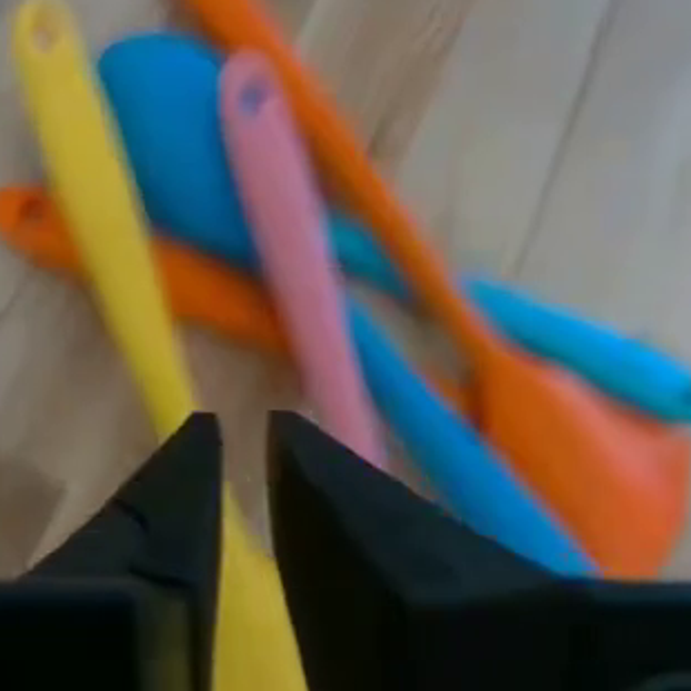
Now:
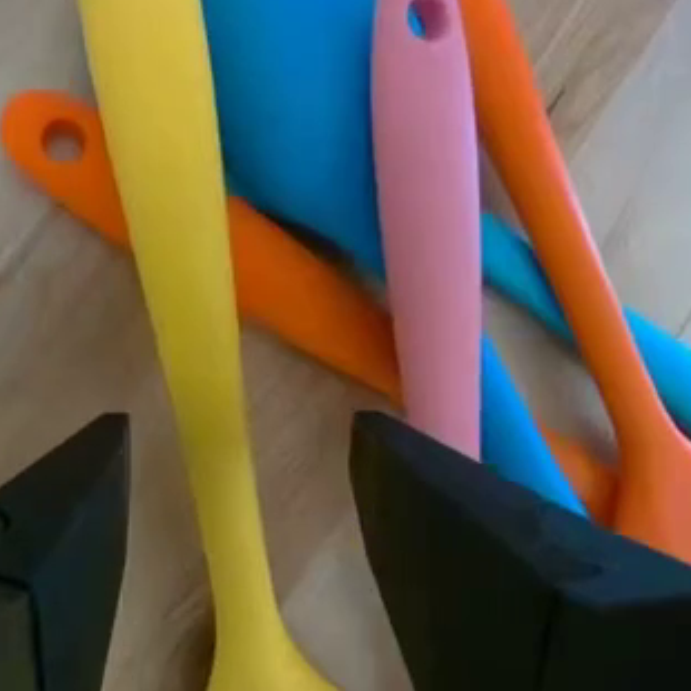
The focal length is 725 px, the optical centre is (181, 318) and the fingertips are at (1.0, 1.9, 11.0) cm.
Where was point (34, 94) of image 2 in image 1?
[10, 187]
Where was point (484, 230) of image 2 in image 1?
[335, 233]
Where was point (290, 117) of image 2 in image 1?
[186, 173]
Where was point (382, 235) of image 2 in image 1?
[255, 246]
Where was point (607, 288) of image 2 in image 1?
[433, 256]
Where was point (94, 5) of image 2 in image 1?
[44, 130]
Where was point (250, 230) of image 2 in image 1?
[170, 256]
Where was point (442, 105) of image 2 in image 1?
[274, 152]
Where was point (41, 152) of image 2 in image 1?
[19, 224]
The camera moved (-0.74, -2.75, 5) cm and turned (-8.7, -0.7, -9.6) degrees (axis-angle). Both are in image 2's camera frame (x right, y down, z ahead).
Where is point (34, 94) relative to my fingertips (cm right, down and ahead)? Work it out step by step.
Same point in image 1: (10, 187)
Lens distortion: small
Corrected for the turn = (10, 187) rotated by (8.7, 0.7, 9.6) degrees = (47, 43)
Parallax in y = 43 − 94 = -51 px
Pixels from centre = 43 − 318 = -275 px
Depth = (focal length × move down − pixels from centre × move ahead) ÷ parallax = (725 × (-2.75) − (-275) × 5) ÷ (-51) = (-1993.75 − (-1375)) ÷ (-51) = -618.75 ÷ (-51) = 12.1 cm
Right of the camera = (x − centre x) × depth ÷ focal length = (34 − 181) × 12.1 ÷ 725 = -2.5 cm
Down from the camera = (y − centre y) × depth ÷ focal length = (94 − 318) × 12.1 ÷ 725 = -3.7 cm
From the fingertips = (right, down, depth) − fingertips = (-2.5, -3.7, 12.1) − (1.0, 1.9, 11.0) = (-3.5, -5.6, 1.1) cm
Would the fingertips close on that exact spot? no
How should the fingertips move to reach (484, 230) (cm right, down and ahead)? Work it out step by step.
Same point in image 1: (335, 233)
Lens distortion: small
Corrected for the turn = (335, 233) rotated by (8.7, 0.7, 9.6) degrees = (370, 148)
Parallax in x = 370 − 484 = -114 px
Pixels from centre = 370 − 181 = 189 px
Depth = (focal length × move right − pixels from centre × move ahead) ÷ parallax = (725 × (-0.74) − 189 × 5) ÷ (-114) = (-536.5 − 945) ÷ (-114) = -1481.5 ÷ (-114) = 13.0 cm
Right of the camera = (x − centre x) × depth ÷ focal length = (484 − 181) × 13.0 ÷ 725 = 5.4 cm
Down from the camera = (y − centre y) × depth ÷ focal length = (230 − 318) × 13.0 ÷ 725 = -1.6 cm
From the fingertips = (right, down, depth) − fingertips = (5.4, -1.6, 13.0) − (1.0, 1.9, 11.0) = (4.4, -3.5, 2.0) cm
Would the fingertips close on that exact spot? no
